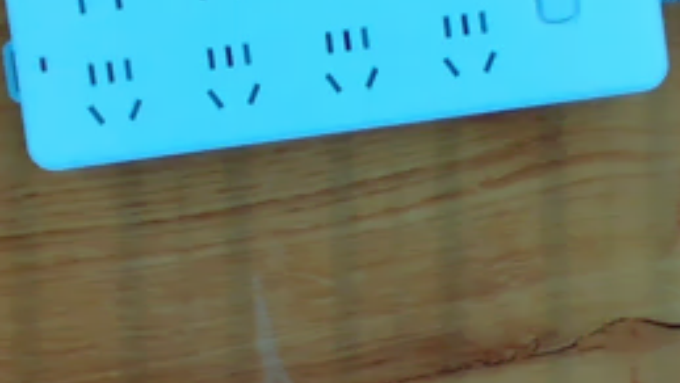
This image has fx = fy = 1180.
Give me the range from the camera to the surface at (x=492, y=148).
43.7 cm
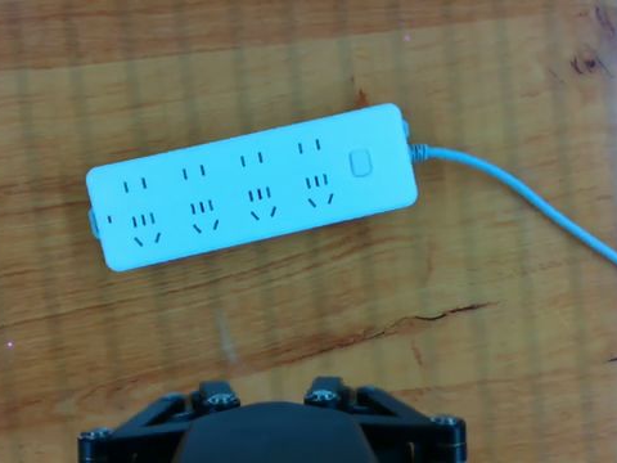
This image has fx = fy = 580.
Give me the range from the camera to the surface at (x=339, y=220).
41.1 cm
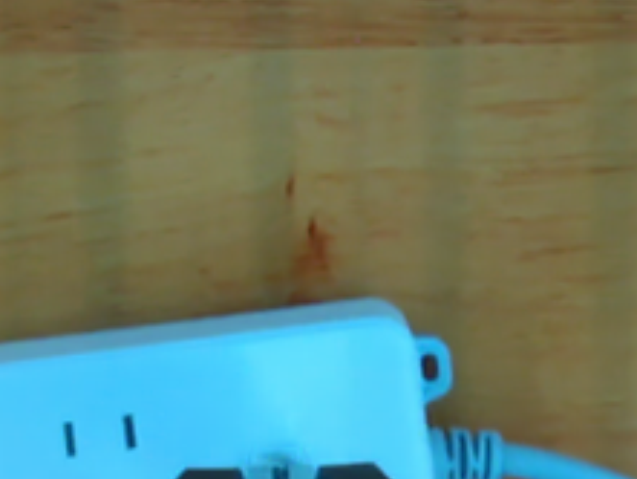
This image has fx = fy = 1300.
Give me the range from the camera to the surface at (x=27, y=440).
27.4 cm
